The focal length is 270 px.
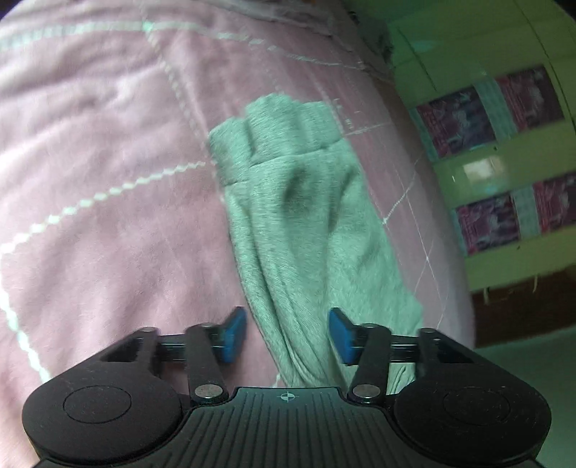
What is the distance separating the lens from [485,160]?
1417 millimetres

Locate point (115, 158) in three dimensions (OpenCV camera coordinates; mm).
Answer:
(-84, -41, 102)

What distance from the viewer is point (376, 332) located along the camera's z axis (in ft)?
0.307

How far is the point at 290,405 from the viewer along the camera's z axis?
0.056 metres

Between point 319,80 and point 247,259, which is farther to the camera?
point 319,80

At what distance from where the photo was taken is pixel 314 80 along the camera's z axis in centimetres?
32.6

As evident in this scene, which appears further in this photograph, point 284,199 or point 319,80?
point 319,80

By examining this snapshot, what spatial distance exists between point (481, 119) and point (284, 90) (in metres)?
1.819

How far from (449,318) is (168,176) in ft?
2.367

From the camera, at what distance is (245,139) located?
16.0 centimetres

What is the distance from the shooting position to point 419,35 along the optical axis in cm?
121.0

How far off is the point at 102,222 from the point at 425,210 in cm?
68.2

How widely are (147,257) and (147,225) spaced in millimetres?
16

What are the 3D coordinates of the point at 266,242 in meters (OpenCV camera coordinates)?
(-0.013, -0.001, 0.142)

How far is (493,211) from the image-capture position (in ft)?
5.030

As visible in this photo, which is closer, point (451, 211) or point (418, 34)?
point (418, 34)

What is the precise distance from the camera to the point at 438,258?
2.014ft

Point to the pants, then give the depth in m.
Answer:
(298,223), 0.161 m
